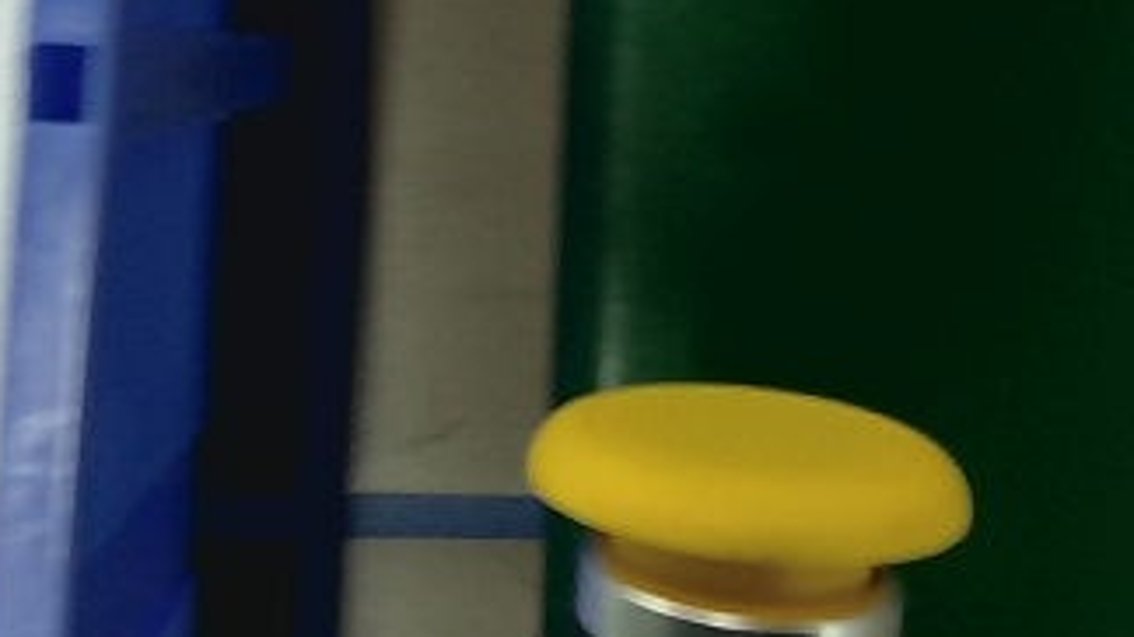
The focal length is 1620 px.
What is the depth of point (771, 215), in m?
0.285
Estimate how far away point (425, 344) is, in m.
0.356
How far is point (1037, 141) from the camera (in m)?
0.285
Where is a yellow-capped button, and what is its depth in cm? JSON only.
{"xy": [750, 498], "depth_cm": 14.0}
